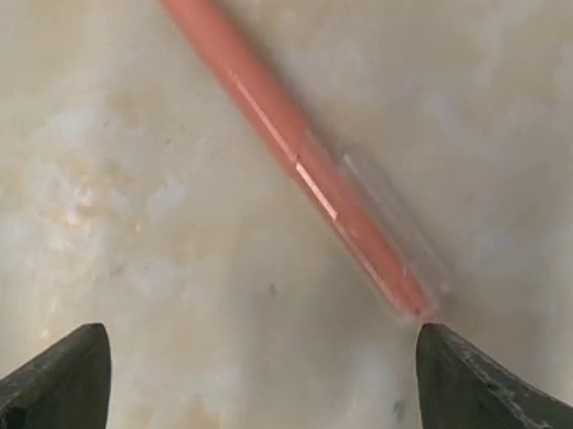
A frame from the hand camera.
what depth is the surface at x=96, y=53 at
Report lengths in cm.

20.8 cm

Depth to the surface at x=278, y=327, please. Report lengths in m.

0.192 m

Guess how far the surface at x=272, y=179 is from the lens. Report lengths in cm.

19.4 cm

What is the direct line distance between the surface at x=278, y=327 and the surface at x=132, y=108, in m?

0.073 m

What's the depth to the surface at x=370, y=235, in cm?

18.5 cm

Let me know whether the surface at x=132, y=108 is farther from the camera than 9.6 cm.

Yes

